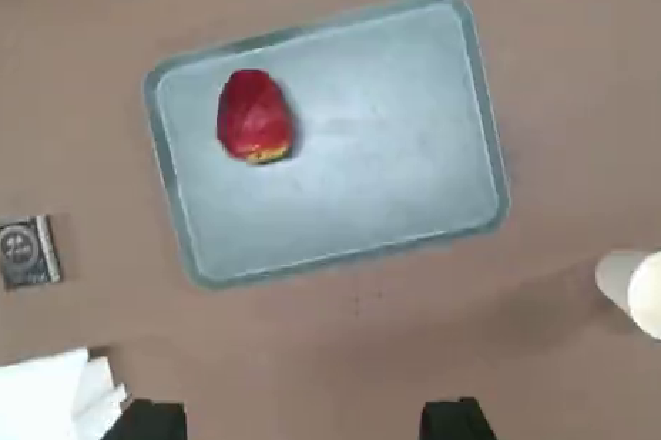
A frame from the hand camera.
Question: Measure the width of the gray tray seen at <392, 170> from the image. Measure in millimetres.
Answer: approx. 245 mm

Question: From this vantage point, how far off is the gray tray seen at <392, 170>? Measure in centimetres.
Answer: approx. 57.5 cm

